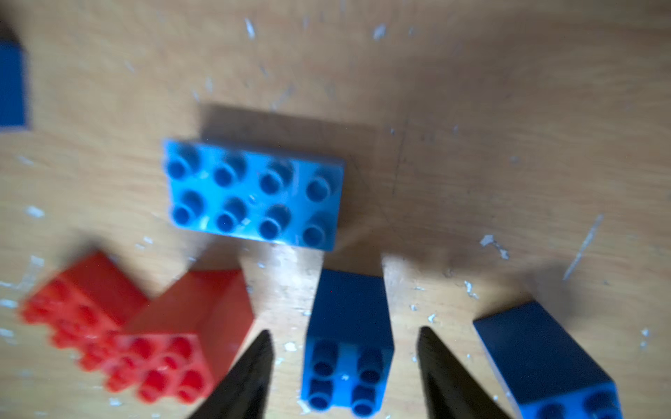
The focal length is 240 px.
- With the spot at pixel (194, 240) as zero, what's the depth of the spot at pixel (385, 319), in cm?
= -2.5
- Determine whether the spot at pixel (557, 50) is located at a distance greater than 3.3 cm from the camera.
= Yep
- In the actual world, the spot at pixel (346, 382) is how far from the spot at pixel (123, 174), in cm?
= 12.6
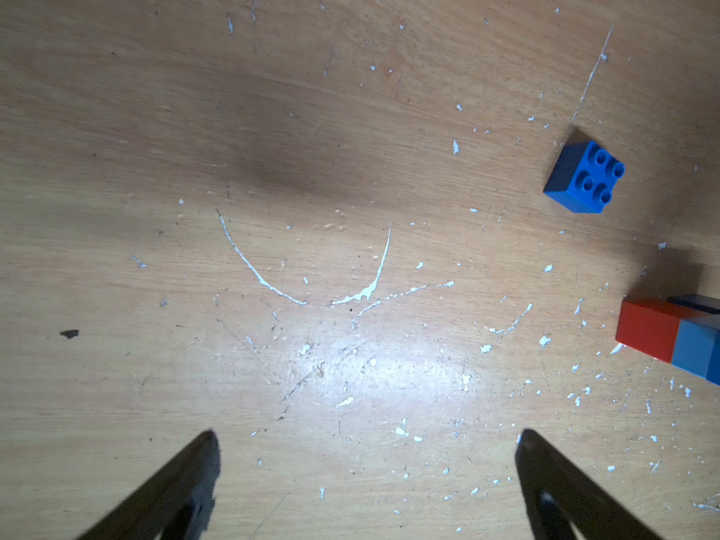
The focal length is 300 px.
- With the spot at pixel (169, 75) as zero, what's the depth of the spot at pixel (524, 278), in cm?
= 7.2
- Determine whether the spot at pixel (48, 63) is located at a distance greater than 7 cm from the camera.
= Yep
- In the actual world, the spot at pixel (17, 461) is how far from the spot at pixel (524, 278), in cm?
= 33.1
